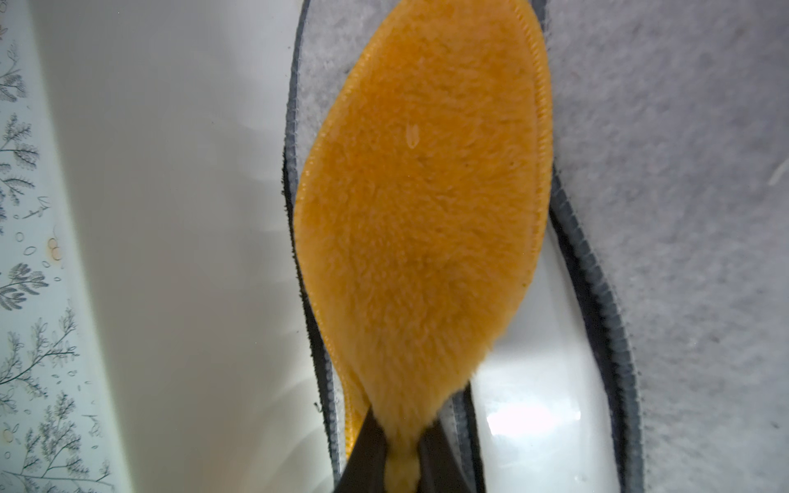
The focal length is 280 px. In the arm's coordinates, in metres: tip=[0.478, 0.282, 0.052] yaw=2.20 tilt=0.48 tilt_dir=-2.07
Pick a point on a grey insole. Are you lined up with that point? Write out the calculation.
Grey insole: pixel (662, 213)
Spot straight below the gripper: (408, 381)
Error right in the image ≈ 0.080 m
Error up in the image ≈ 0.062 m
Image right, in the arm's axes = (cos(yaw), sin(yaw)) = (cos(2.20), sin(2.20)) = (-0.589, 0.808)
Image up, in the arm's axes = (-sin(yaw), cos(yaw)) = (-0.808, -0.589)
Move = error right * image right + error up * image up = 0.080 * (-0.589, 0.808) + 0.062 * (-0.808, -0.589) = (-0.097, 0.028) m
New position = tip + move = (0.478, 0.282) + (-0.097, 0.028) = (0.381, 0.310) m
Length of the move = sqrt((-0.097)^2 + 0.028^2) = 0.101 m
Lined up (within 0.02 m)? 0.101 >= 0.02, so no
